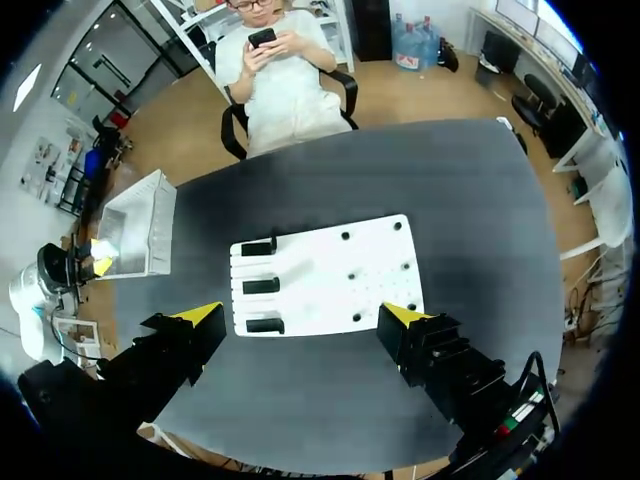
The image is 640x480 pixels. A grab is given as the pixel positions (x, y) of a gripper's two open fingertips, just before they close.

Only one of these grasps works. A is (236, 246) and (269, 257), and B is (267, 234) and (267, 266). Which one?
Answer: B

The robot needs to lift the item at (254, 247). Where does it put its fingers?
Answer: [[263, 238], [264, 263]]

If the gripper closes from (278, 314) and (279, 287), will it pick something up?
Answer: No

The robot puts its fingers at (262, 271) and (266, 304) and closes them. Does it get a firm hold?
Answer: Yes

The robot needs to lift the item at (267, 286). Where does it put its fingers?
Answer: [[266, 274], [268, 300]]

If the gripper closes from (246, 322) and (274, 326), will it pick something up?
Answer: No

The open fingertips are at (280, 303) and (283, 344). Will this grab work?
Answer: Yes

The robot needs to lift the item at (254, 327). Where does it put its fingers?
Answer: [[268, 311], [271, 337]]

